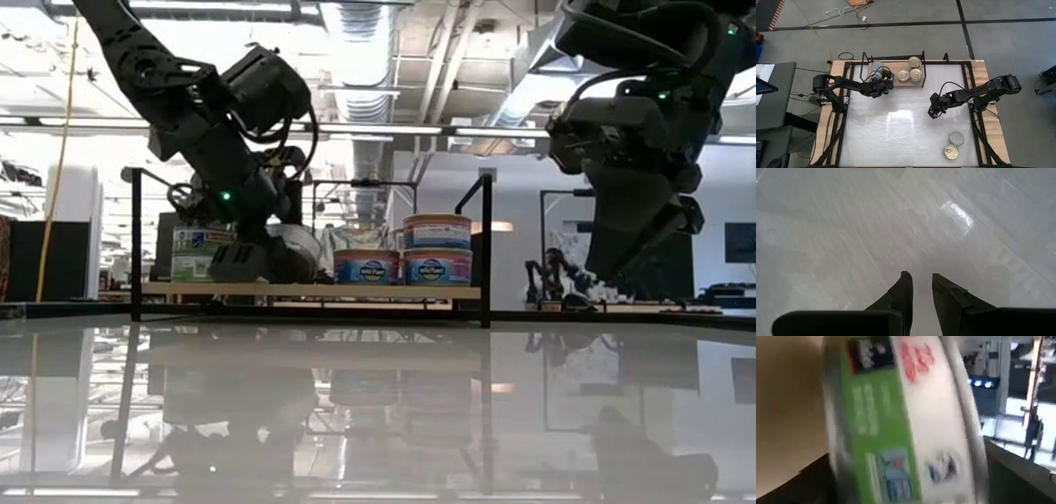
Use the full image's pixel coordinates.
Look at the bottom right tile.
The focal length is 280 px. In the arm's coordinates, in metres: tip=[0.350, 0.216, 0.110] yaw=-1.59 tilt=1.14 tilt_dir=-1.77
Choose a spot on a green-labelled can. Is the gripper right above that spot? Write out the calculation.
Green-labelled can: pixel (903, 461)
Where the gripper would land: (821, 425)
Error right in the picture ≈ -0.036 m, ignoring height (the point only appears right of the landing spot because of the viewpoint)
Error up in the picture ≈ 0.026 m, ignoring height (the point only appears below the landing spot because of the viewpoint)
Picture right, in the arm's axes = (cos(yaw), sin(yaw)) = (cos(-1.59), sin(-1.59)) = (-0.019, -1.000)
Picture up, in the arm's axes = (-sin(yaw), cos(yaw)) = (1.000, -0.019)
Move = error right × picture right + error up × picture up = -0.036 × (-0.019, -1.000) + 0.026 × (1.000, -0.019) = (0.027, 0.036) m
New position = tip + move = (0.350, 0.216) + (0.027, 0.036) = (0.377, 0.252) m
Length of the move = √(0.027² + 0.036²) = 0.045 m
Lined up (within 0.02 m)? 0.045 ≥ 0.02, so no
